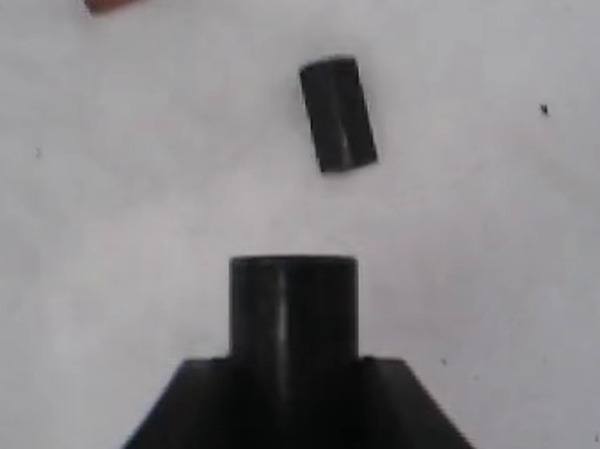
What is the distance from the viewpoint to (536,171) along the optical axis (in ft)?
0.959

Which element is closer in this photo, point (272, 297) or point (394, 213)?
point (272, 297)

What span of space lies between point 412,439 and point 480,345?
19.8 centimetres

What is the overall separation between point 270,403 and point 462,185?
0.613 feet

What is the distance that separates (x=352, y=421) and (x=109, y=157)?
16.7 cm

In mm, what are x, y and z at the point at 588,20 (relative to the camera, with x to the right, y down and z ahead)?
(98, -70, 299)

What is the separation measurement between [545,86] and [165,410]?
0.748 feet

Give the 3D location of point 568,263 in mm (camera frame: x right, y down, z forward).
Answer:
(89, 13, 293)

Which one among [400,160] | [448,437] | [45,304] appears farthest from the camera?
[400,160]

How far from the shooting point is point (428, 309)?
11.09 inches

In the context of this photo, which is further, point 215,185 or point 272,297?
point 215,185

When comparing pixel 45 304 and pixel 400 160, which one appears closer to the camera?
pixel 45 304

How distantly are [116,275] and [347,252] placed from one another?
0.072m

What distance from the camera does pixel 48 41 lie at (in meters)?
0.259

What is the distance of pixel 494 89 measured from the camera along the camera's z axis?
0.953 feet

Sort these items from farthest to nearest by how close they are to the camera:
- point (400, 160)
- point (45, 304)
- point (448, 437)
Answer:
1. point (400, 160)
2. point (45, 304)
3. point (448, 437)

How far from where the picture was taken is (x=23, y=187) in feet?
0.839

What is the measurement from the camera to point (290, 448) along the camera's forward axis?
11.1 cm

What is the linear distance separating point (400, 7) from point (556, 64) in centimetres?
5.7

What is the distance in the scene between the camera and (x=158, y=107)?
26.5 cm

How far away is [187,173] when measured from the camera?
0.267 m

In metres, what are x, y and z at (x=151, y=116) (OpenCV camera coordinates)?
(-0.045, -0.033, 0.265)

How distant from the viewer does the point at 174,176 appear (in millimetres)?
266
